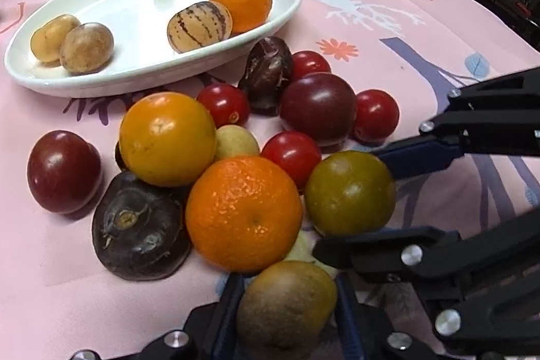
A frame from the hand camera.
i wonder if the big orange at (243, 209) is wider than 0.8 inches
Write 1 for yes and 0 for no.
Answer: 1
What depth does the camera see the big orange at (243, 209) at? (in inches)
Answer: 4
